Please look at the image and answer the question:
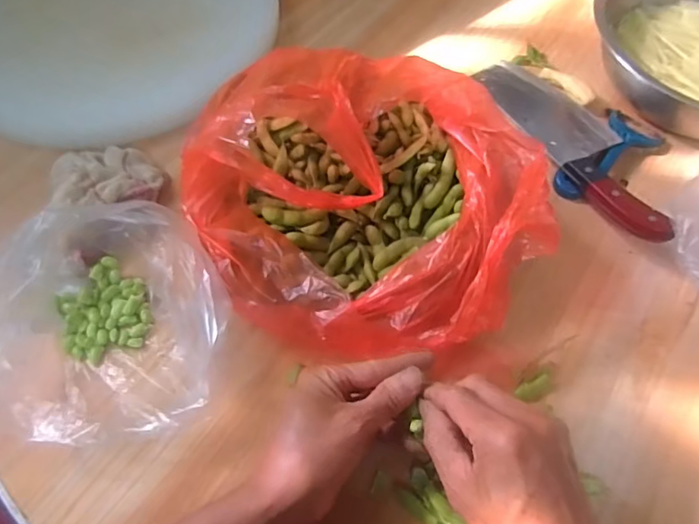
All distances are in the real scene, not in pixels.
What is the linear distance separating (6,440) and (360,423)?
0.970ft

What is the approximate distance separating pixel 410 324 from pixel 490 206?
11.3cm

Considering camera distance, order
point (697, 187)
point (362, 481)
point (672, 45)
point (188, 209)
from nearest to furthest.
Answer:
point (362, 481) < point (188, 209) < point (697, 187) < point (672, 45)

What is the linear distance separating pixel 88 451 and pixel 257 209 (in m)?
0.24

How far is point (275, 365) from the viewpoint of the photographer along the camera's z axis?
42.8 cm

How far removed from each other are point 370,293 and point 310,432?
0.13 metres

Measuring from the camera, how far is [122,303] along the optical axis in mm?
440

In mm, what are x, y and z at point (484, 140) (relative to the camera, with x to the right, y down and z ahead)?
(111, -101, 425)

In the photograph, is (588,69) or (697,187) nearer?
(697,187)

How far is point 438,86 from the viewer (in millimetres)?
426

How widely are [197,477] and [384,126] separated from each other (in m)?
0.35

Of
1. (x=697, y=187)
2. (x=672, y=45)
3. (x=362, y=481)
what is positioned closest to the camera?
(x=362, y=481)

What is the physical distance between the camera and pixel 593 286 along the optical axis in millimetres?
473

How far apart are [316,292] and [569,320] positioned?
0.23m

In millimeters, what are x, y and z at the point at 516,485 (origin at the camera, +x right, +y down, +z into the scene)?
(91, 123, 281)

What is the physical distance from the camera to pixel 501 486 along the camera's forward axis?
285 millimetres

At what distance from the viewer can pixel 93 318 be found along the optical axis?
16.81 inches

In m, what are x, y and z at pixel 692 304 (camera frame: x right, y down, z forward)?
(0.306, 0.038, 0.467)

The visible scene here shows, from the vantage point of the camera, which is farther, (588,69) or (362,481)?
(588,69)

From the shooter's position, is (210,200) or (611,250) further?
(611,250)

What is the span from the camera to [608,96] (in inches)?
23.30

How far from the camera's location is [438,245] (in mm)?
410

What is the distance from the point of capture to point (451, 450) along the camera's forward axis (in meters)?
0.32
